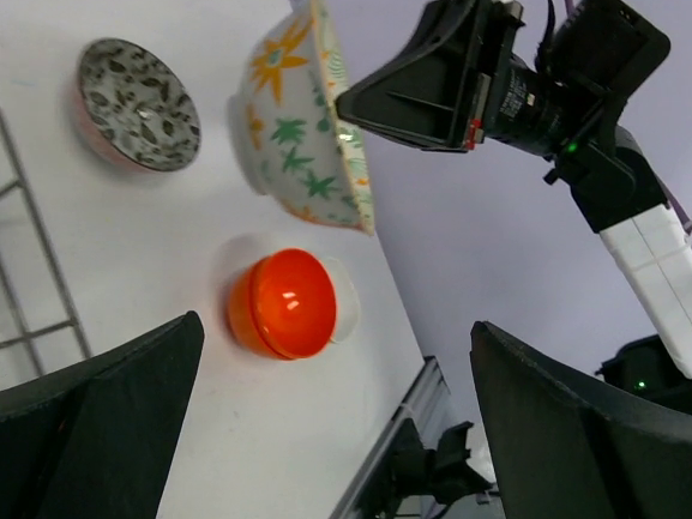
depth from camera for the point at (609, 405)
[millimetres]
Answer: 78
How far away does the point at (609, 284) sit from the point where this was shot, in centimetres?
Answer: 74
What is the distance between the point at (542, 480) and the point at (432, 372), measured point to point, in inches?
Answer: 33
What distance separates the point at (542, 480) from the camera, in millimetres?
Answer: 90
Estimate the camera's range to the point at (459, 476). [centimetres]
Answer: 59
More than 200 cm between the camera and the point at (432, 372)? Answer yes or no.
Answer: No
